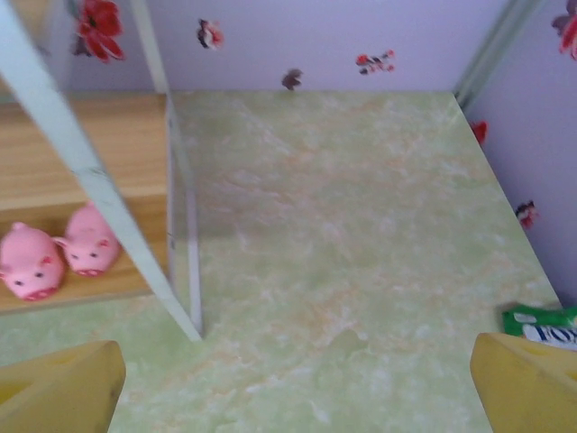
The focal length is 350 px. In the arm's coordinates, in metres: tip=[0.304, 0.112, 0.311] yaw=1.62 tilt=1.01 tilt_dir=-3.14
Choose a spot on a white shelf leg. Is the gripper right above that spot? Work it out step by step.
White shelf leg: pixel (24, 72)
Spot straight below the gripper: (276, 420)
Error right in the picture ≈ -0.075 m
Error up in the picture ≈ 0.064 m
Picture right, in the arm's axes = (cos(yaw), sin(yaw)) = (cos(1.62), sin(1.62)) = (-0.049, 0.999)
Picture up, in the arm's axes = (-sin(yaw), cos(yaw)) = (-0.999, -0.049)
Move = error right × picture right + error up × picture up = -0.075 × (-0.049, 0.999) + 0.064 × (-0.999, -0.049) = (-0.060, -0.078) m
New position = tip + move = (0.304, 0.112) + (-0.060, -0.078) = (0.244, 0.034) m
Length of the move = √((-0.060)² + (-0.078)²) = 0.098 m
Lined up (within 0.02 m)? 0.098 ≥ 0.02, so no
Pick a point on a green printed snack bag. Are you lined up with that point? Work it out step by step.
Green printed snack bag: pixel (547, 327)
Spot straight below the gripper: (276, 420)
Error right in the picture ≈ 0.314 m
Error up in the picture ≈ 0.090 m
Picture right, in the arm's axes = (cos(yaw), sin(yaw)) = (cos(1.62), sin(1.62)) = (-0.049, 0.999)
Picture up, in the arm's axes = (-sin(yaw), cos(yaw)) = (-0.999, -0.049)
Move = error right × picture right + error up × picture up = 0.314 × (-0.049, 0.999) + 0.090 × (-0.999, -0.049) = (-0.105, 0.309) m
New position = tip + move = (0.304, 0.112) + (-0.105, 0.309) = (0.199, 0.421) m
Length of the move = √((-0.105)² + 0.309²) = 0.326 m
Lined up (within 0.02 m)? 0.326 ≥ 0.02, so no
